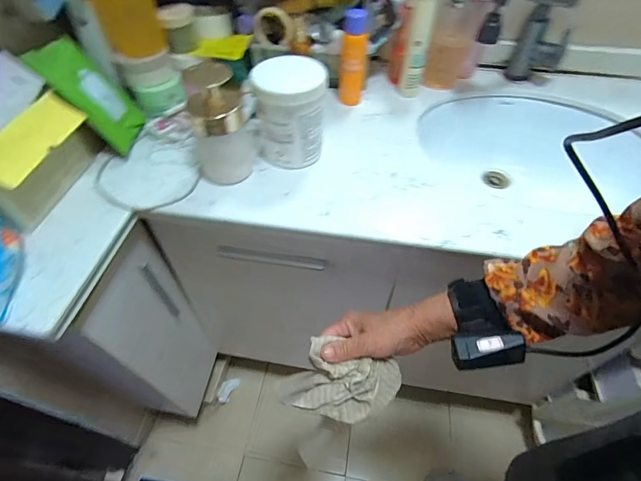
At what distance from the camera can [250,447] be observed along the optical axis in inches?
43.60

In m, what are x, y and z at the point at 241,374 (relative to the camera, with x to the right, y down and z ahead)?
(-0.263, 0.448, 1.223)

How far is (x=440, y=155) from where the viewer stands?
2.744 ft

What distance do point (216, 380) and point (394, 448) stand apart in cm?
59.4

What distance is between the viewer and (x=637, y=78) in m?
0.789

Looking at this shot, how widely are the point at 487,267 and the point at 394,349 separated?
0.140 meters

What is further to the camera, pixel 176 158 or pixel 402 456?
pixel 402 456

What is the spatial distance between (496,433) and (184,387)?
0.948 meters

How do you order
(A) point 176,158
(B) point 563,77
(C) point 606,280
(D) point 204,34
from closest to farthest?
1. (C) point 606,280
2. (A) point 176,158
3. (D) point 204,34
4. (B) point 563,77

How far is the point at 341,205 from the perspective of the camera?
0.832 m

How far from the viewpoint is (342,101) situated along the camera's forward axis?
73.6cm

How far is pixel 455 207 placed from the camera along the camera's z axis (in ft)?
2.948

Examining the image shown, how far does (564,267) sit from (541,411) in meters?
0.861

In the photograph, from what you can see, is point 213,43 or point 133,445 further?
point 133,445

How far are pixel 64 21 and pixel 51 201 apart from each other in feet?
0.927

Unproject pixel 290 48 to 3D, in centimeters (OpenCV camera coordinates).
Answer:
(-6.0, -37.9, 72.2)

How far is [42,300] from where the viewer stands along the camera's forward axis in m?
0.461

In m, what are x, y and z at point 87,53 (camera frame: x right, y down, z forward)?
(-0.384, -0.308, 0.601)

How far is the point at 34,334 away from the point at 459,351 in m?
0.493

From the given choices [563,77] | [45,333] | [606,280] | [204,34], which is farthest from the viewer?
[563,77]

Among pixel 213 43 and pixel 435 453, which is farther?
pixel 435 453

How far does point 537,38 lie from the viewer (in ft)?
2.450

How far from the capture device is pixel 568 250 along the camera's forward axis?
36.8cm
